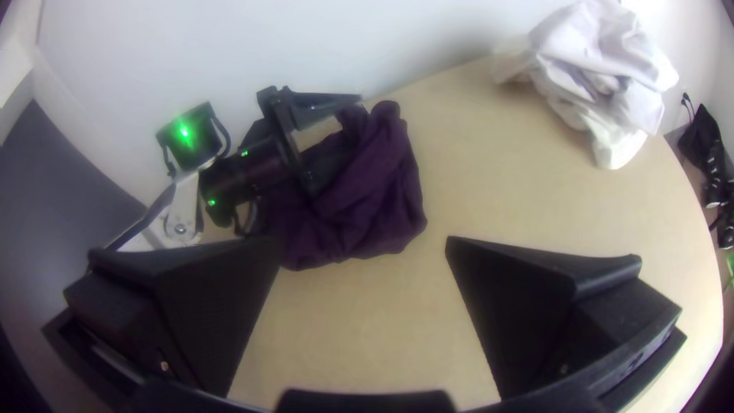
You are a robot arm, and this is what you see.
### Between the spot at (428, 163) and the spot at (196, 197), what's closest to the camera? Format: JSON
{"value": "spot at (196, 197)"}

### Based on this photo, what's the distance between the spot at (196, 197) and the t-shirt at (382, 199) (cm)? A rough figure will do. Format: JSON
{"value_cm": 23}

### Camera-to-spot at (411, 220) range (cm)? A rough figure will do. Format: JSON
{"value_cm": 30}

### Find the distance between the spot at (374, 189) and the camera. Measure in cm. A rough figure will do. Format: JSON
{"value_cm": 32}

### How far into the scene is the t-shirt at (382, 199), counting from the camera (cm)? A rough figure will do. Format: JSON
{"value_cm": 32}

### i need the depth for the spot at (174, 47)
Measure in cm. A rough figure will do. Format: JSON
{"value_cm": 51}

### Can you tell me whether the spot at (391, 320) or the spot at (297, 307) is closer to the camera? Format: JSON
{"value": "spot at (391, 320)"}

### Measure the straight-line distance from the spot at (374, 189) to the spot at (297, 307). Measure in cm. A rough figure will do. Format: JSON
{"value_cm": 20}

